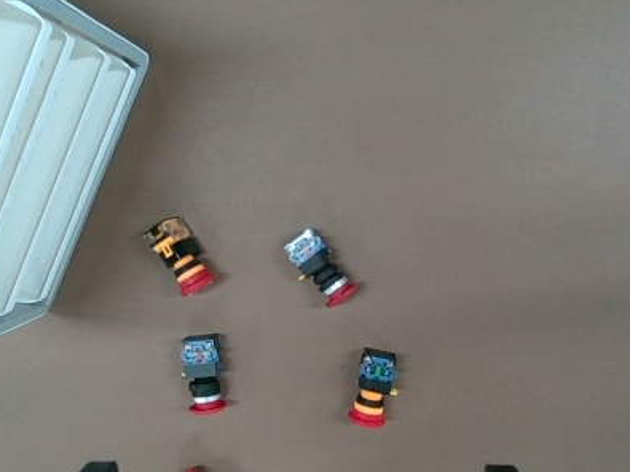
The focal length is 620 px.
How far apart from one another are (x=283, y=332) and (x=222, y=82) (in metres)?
0.259

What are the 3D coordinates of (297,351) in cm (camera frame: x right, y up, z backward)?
(-1.8, -12.1, -64.1)

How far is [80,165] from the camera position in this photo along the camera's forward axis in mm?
585

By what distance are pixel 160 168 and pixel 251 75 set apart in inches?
5.09

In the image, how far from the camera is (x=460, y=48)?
1.987 feet

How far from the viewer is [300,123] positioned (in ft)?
2.034

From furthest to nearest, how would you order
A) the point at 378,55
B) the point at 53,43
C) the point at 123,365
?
the point at 123,365 > the point at 378,55 > the point at 53,43

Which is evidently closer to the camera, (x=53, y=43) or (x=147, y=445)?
(x=53, y=43)

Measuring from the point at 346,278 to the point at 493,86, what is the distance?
0.777 ft

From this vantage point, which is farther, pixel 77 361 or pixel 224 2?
pixel 77 361

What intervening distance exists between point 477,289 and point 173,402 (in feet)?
1.120

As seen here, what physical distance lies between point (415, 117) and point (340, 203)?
0.113 meters

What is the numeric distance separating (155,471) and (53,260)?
24.9cm

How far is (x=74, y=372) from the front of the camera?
2.154ft

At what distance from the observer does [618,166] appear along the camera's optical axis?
609mm

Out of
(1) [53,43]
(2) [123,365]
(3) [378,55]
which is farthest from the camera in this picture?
(2) [123,365]

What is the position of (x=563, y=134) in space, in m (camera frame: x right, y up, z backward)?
(0.248, 0.100, -0.608)

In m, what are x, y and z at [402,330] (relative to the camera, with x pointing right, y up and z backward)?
(0.091, -0.099, -0.634)

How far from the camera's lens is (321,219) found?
62.8 cm

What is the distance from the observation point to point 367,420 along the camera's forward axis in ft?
2.014

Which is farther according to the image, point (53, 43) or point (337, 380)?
point (337, 380)

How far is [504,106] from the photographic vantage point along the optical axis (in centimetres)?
60.9

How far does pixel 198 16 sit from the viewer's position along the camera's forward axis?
2.018 feet
